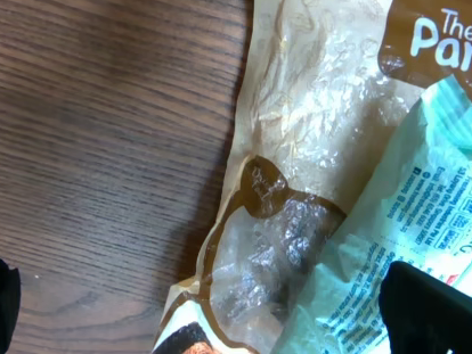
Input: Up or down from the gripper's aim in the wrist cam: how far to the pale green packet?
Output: up: 2.4 centimeters
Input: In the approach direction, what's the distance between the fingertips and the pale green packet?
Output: around 0.7 centimeters
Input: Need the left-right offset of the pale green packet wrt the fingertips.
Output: right: 6.7 centimeters
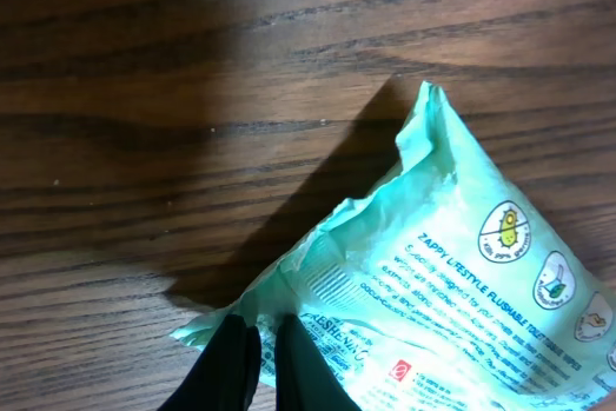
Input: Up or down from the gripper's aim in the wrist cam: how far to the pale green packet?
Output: up: 1.2 centimeters
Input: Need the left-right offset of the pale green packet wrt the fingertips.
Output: right: 4.6 centimeters
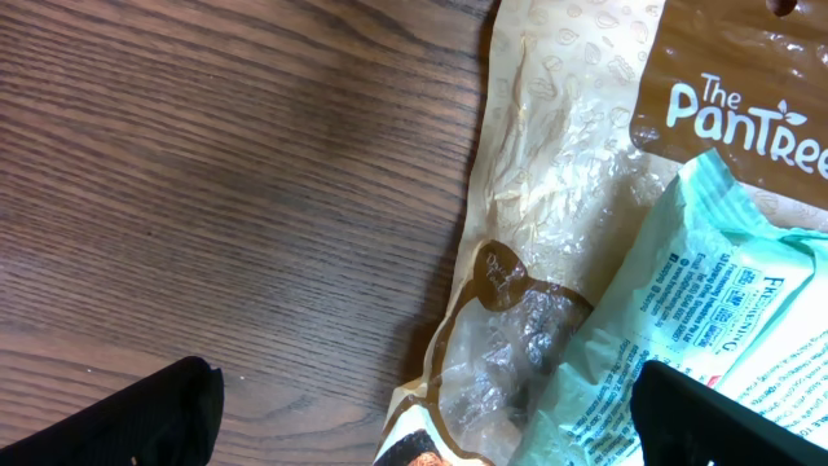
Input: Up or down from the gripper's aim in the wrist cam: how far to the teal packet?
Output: up: 2.5 centimeters
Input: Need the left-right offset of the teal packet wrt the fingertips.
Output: right: 6.8 centimeters
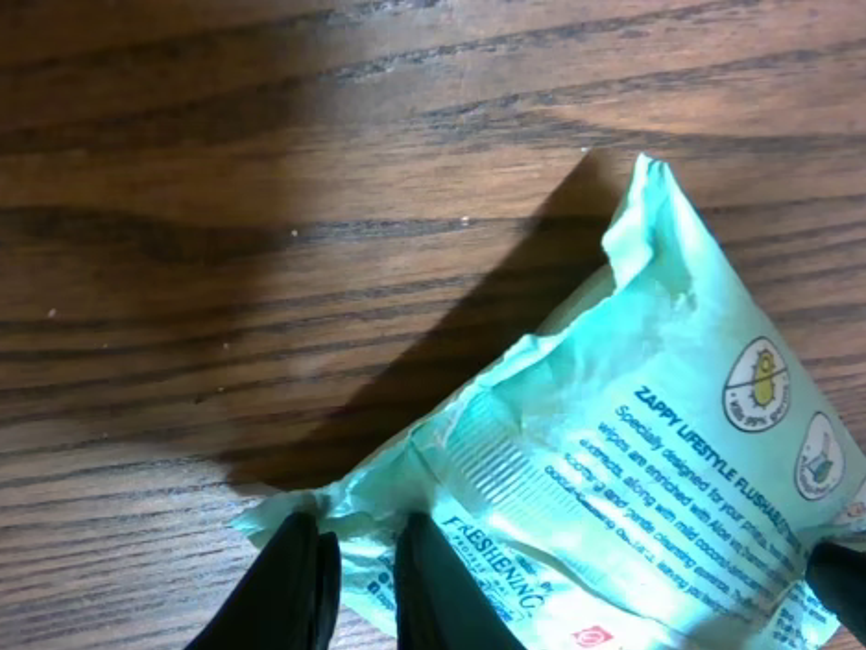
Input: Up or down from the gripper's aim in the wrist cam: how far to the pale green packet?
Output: up: 2.1 centimeters
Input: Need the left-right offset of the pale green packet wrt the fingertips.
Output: right: 3.9 centimeters
